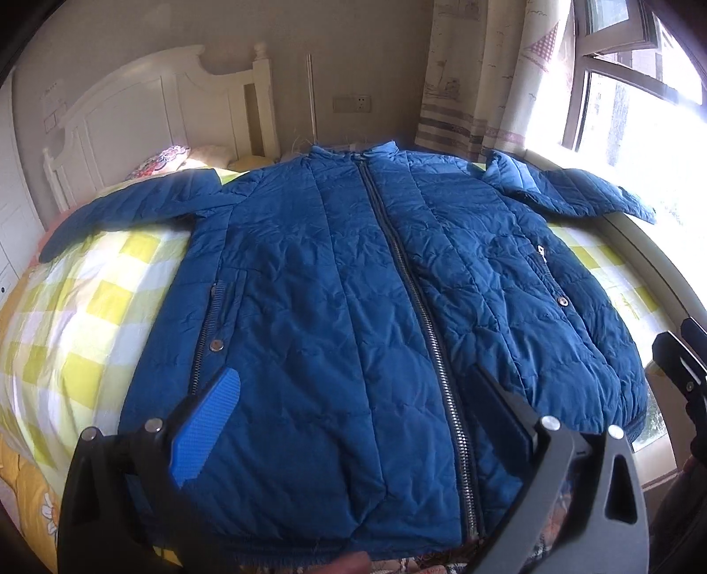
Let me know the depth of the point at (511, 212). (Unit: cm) around 34.6 centimetres
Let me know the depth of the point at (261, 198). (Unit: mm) around 400 millimetres
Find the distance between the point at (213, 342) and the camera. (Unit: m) around 0.207 metres
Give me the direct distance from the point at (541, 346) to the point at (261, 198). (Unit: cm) around 41.9 centimetres
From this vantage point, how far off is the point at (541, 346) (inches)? around 7.1 inches
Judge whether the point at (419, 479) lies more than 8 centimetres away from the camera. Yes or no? yes
